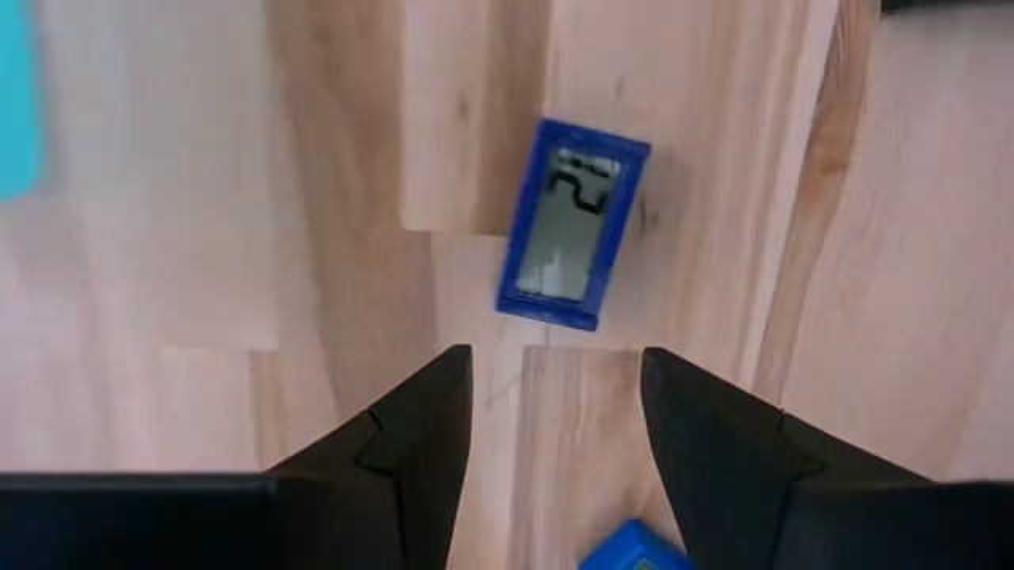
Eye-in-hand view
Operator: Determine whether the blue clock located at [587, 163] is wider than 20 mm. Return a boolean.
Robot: True
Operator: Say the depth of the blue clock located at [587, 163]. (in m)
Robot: Around 0.156 m.
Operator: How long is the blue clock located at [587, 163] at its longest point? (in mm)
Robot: Around 62 mm.
